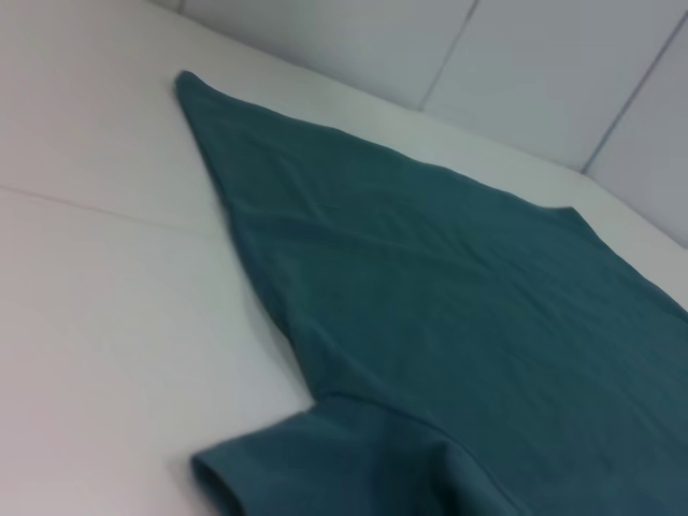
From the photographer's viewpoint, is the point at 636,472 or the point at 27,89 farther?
the point at 27,89

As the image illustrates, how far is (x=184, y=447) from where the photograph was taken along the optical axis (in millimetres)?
241

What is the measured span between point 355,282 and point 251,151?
0.576ft

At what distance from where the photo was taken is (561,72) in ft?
3.535

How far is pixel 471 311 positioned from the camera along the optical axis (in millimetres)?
453

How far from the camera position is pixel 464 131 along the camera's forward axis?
1062mm

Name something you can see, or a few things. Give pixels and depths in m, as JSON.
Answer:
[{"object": "shirt", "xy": [462, 302], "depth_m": 0.459}]

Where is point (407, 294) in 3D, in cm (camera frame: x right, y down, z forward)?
(4.7, 2.1, 43.2)

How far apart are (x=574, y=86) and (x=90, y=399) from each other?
104.4cm

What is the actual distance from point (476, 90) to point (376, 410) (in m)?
0.848

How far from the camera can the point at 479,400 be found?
0.354m

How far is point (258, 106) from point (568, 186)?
23.10 inches

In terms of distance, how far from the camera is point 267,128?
23.67 inches

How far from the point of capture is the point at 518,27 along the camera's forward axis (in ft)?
3.316

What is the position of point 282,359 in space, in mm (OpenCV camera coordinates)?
(-26, 47, 312)

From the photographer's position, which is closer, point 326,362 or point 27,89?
point 326,362

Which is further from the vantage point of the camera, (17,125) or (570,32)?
(570,32)

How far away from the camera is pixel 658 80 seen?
1.117 m
